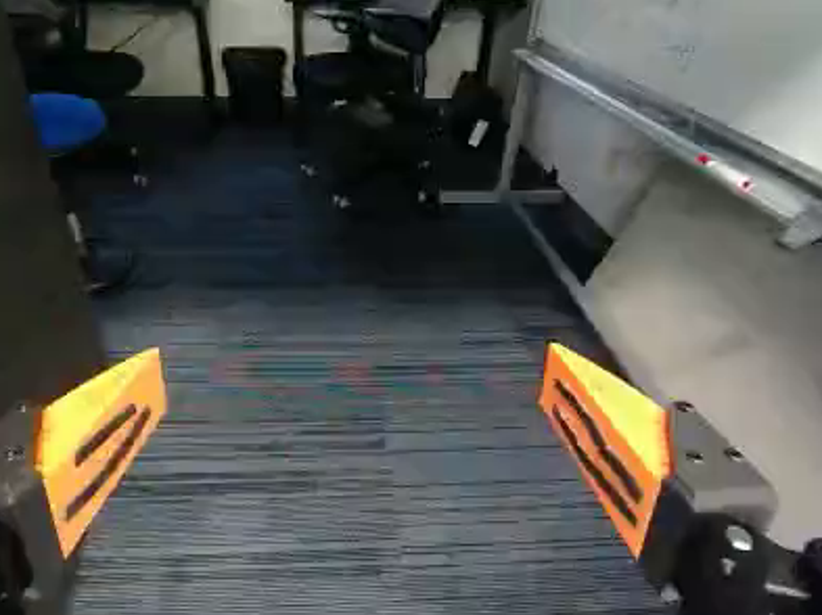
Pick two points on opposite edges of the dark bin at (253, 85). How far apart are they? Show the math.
True size ≈ 30.5 cm
Opposite edges: (229, 85), (281, 85)
Size in pixels = 281 - 229 = 52 px
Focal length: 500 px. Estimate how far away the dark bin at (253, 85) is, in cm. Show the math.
Distance from the camera = focal length * true size / size in pixels = 500 * 30.5 / 52 = 293.3 cm
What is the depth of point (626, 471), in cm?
12.9
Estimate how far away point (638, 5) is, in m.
1.180
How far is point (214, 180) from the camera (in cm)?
230.6
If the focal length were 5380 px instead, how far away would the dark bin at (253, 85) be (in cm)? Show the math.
Distance from the camera = focal length * true size / size in pixels = 5380 * 30.5 / 52 = 3155.6 cm
